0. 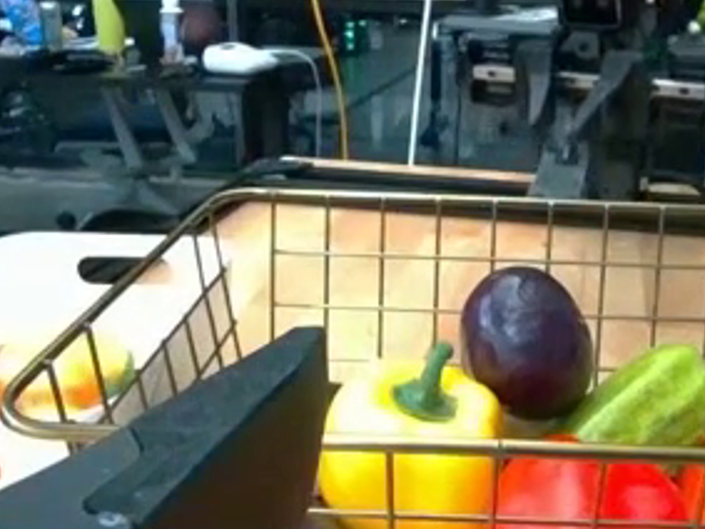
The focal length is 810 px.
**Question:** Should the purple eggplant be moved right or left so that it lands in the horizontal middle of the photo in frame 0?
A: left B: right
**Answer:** A

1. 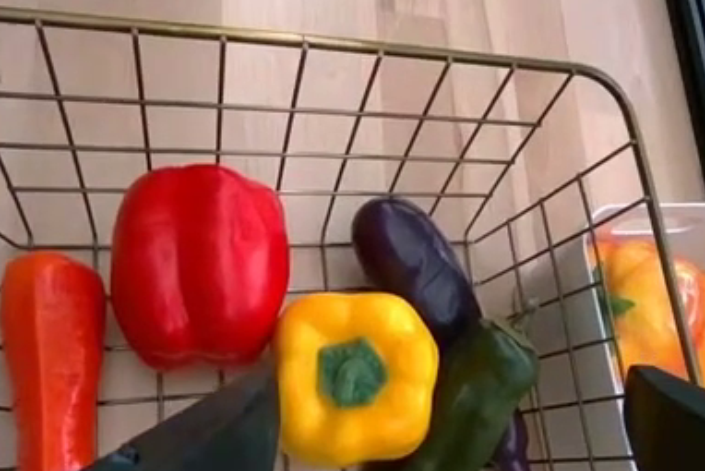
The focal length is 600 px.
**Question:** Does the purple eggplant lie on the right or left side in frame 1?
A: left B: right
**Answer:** B

